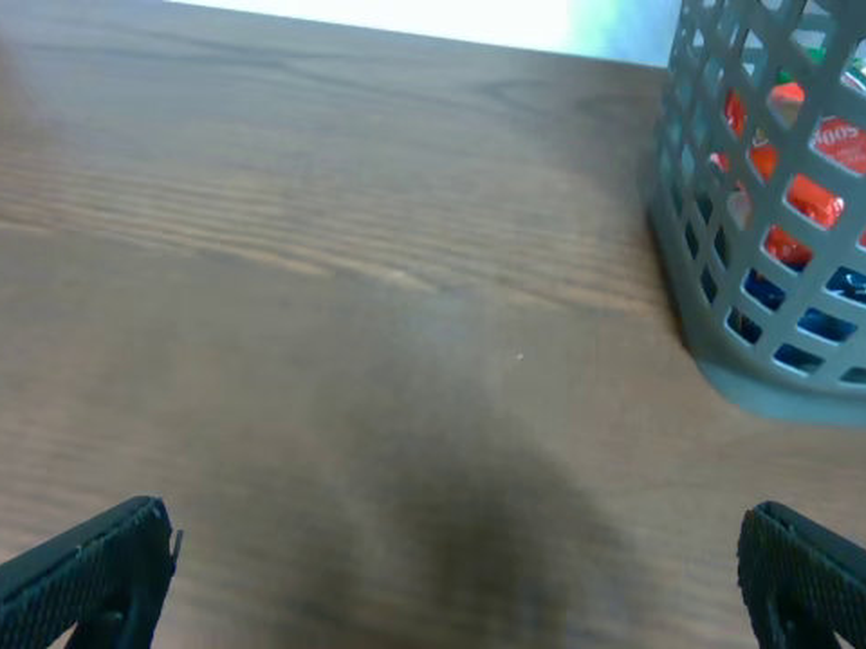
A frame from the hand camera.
finger alignment to the basket at 857,235	Right 13.5 cm, up 1.4 cm
gripper advance to level with the basket at 857,235	11.7 cm
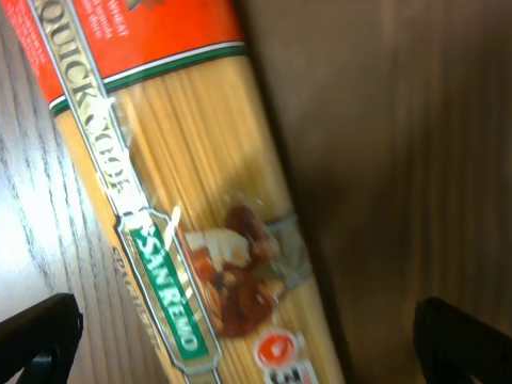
gripper advance to level with the packet at 181,214	5.5 cm
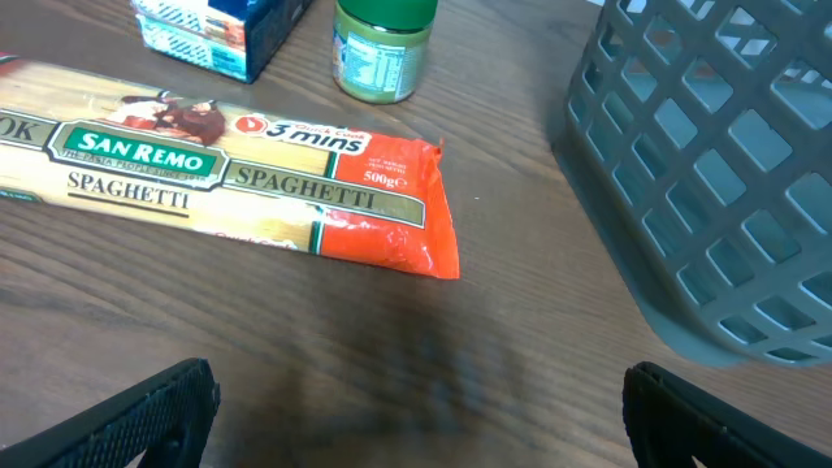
gripper advance to level with the blue-white carton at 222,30	22.0 cm
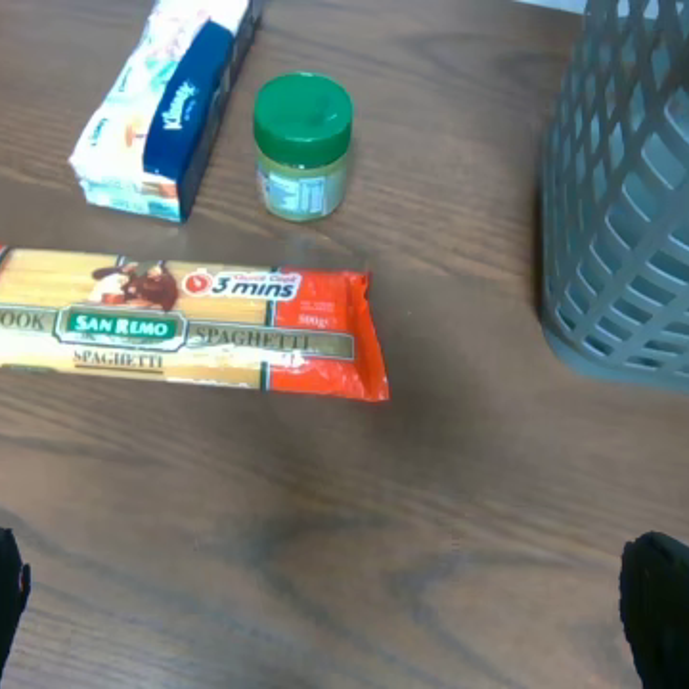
gripper advance to level with the red spaghetti pack at 127,320	27.9 cm
